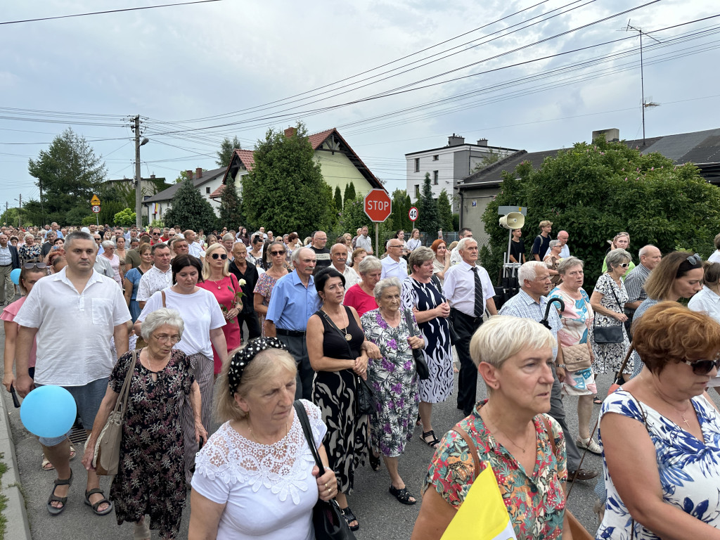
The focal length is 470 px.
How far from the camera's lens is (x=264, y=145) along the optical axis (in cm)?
2673

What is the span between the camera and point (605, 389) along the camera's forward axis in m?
6.45

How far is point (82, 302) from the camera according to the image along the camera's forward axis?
386 centimetres

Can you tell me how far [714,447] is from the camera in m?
1.92

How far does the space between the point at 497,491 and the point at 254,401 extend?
121cm

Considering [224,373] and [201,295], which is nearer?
[224,373]

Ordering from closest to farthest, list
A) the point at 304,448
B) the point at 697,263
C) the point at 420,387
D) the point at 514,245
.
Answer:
1. the point at 304,448
2. the point at 697,263
3. the point at 420,387
4. the point at 514,245

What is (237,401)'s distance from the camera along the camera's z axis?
2.16m

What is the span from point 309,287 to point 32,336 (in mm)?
2429

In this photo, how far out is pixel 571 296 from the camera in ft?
14.6

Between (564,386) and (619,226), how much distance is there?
9.77 meters

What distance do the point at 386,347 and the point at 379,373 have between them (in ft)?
0.77

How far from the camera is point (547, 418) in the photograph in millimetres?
2045

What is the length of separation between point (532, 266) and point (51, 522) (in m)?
4.46

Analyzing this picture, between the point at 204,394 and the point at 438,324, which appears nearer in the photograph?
the point at 204,394

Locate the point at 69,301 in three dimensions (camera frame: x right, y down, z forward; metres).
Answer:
(-2.34, 0.26, 3.82)

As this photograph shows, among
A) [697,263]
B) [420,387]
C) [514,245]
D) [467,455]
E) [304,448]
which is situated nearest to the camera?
[467,455]

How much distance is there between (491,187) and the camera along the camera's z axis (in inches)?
1173

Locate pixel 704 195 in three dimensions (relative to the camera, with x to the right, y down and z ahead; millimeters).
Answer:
(8949, -1943, 12320)

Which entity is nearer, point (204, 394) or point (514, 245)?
point (204, 394)

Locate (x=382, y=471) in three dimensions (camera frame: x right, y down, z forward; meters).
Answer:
(0.22, 1.92, 4.52)

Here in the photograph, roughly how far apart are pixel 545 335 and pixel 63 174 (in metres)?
74.3

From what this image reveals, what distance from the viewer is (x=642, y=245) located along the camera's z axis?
12320 millimetres
